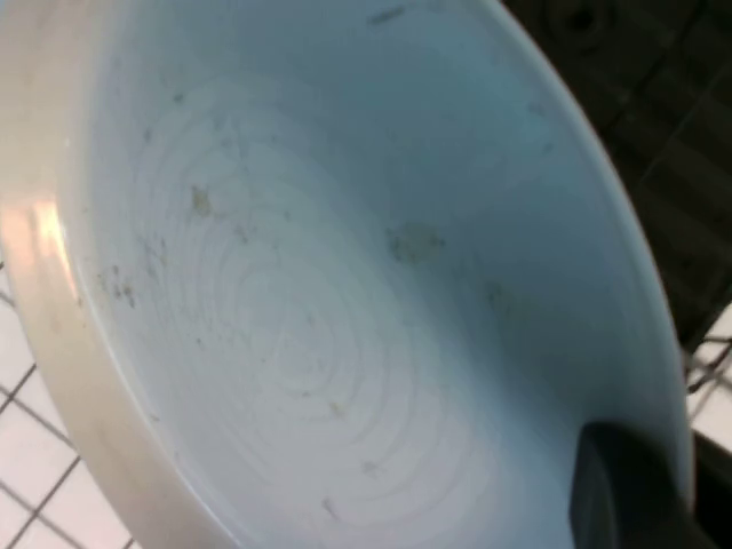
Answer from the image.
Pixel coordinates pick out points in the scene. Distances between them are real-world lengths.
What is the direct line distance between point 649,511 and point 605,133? ~34.5 cm
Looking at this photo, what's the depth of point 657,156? ~39.4 cm
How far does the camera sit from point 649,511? ~8.5 cm
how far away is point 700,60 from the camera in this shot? ~39.6 cm
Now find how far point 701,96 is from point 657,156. ~4.3 cm
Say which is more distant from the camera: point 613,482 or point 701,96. point 701,96
